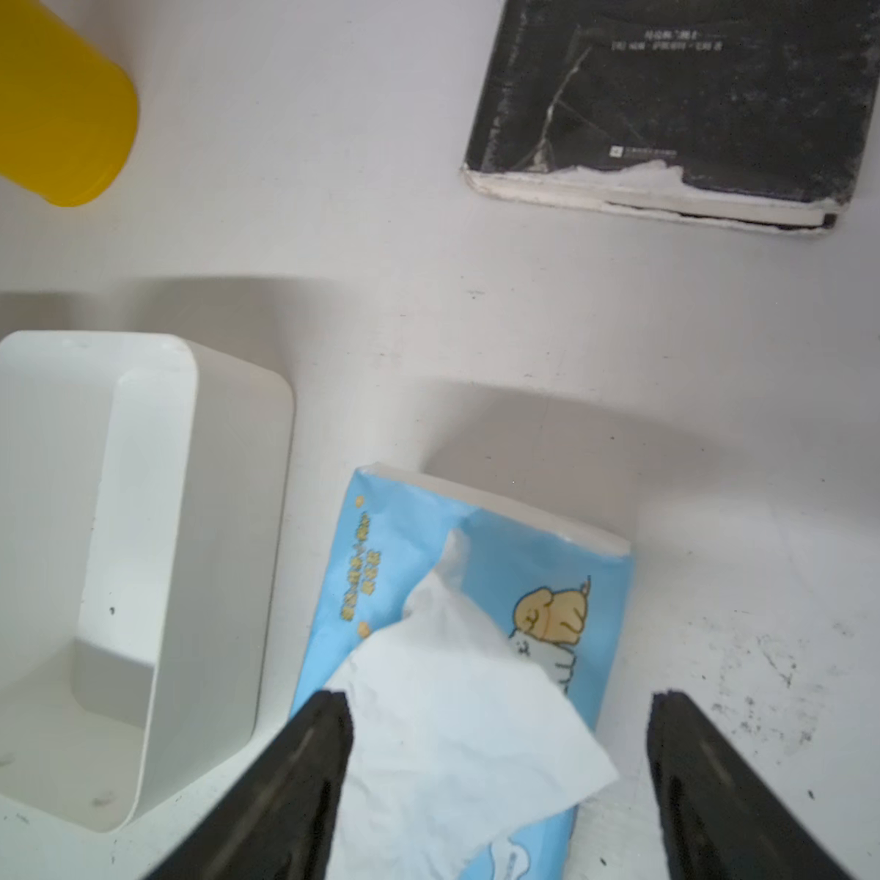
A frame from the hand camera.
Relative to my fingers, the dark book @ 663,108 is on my right.
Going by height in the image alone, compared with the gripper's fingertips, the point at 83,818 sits lower.
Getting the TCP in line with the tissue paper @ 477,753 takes 0.004 m left and 0.054 m down.
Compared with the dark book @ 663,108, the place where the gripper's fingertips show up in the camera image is lower.
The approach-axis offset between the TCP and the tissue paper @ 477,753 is 0.028 m.
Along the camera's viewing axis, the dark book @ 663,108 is 0.195 m out.
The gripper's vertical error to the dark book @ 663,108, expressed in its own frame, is 0.109 m up.
